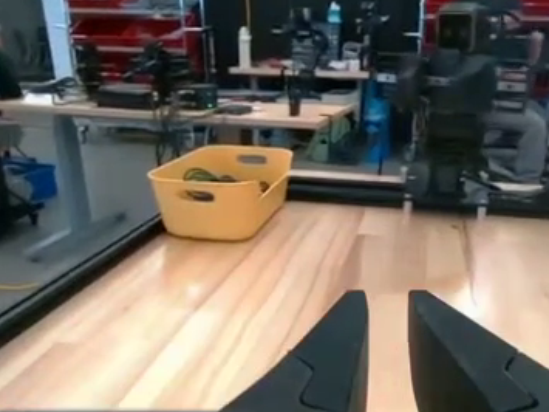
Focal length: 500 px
* **nearer of the point at 84,68 and the point at 64,188:** point at 84,68
* **nearer of the point at 483,233 and the point at 214,27:** point at 483,233
* **nearer of the point at 42,220 and the point at 466,212:** point at 466,212
* **line length the point at 184,164 to the point at 64,188 (m):** 2.37
